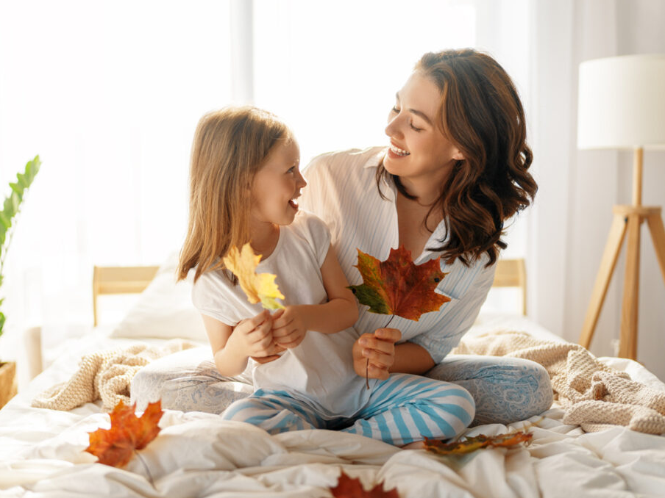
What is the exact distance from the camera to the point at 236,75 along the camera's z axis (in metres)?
2.74

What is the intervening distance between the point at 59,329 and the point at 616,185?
2442 millimetres

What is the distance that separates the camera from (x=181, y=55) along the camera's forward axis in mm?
2715

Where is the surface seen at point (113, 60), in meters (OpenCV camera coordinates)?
(-0.91, -0.78, 2.70)

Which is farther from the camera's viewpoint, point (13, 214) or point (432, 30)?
point (432, 30)

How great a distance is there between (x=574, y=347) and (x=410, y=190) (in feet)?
2.06

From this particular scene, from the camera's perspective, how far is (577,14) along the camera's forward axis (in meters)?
2.74

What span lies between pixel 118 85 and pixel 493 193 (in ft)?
6.14

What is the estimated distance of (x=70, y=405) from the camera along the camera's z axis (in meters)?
1.54

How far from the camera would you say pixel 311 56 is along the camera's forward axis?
2750 mm

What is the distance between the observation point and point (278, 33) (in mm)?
2737

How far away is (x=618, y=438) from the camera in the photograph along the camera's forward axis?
1.21 meters

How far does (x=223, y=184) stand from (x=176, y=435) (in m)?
0.46

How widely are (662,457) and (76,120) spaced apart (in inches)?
95.7

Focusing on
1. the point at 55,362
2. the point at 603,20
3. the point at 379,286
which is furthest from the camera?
the point at 603,20

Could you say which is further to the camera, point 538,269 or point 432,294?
point 538,269

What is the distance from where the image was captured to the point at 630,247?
2.41m

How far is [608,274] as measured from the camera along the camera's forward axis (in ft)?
8.10

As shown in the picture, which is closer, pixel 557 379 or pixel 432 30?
pixel 557 379

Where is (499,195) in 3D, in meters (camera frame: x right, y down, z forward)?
(0.37, -0.12, 1.47)

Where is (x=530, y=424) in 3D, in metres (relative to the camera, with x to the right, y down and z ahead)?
(0.40, 0.36, 1.35)

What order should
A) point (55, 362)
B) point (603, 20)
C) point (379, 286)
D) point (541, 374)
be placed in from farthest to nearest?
1. point (603, 20)
2. point (55, 362)
3. point (541, 374)
4. point (379, 286)

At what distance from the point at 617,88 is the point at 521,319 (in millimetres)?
882
